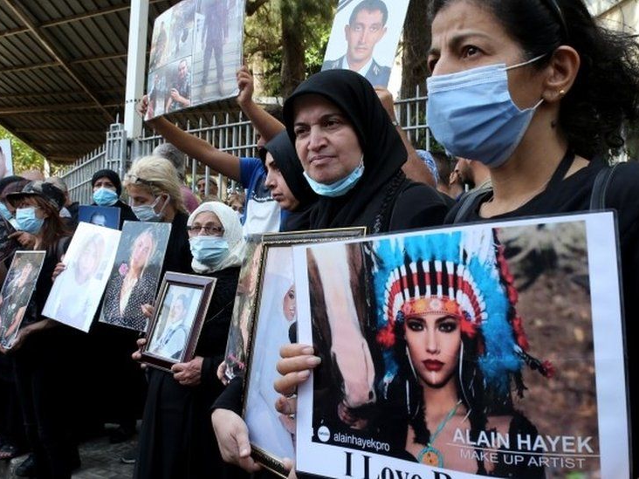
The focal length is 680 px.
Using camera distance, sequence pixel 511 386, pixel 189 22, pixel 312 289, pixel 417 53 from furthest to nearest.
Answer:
pixel 417 53 → pixel 189 22 → pixel 312 289 → pixel 511 386

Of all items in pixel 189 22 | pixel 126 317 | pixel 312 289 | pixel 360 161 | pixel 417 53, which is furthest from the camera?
pixel 417 53

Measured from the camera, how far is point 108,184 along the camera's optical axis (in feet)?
18.2

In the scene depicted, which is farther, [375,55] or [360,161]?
[375,55]

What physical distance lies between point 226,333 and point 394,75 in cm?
1521

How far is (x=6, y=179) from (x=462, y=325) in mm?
5756

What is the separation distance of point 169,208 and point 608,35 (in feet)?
11.2

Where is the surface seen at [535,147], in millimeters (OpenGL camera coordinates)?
(402, 172, -1244)

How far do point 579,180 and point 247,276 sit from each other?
1.33 metres

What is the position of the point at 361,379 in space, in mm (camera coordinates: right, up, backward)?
(77, -254, -1225)

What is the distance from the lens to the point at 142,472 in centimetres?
329

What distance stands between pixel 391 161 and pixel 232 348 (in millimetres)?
884

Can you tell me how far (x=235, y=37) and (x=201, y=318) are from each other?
2.22 meters

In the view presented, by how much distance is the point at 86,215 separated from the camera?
485 centimetres

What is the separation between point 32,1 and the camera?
520 inches

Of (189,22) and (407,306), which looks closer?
(407,306)

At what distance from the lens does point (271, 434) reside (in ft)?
5.41

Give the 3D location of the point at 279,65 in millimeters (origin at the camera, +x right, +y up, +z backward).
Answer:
(-910, 4030, -15757)

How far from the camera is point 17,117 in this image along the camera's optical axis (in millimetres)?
20378

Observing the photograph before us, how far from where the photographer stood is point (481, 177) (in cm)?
294

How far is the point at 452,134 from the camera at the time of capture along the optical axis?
1335mm

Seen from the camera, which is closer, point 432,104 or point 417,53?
point 432,104

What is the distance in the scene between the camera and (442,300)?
3.57 feet
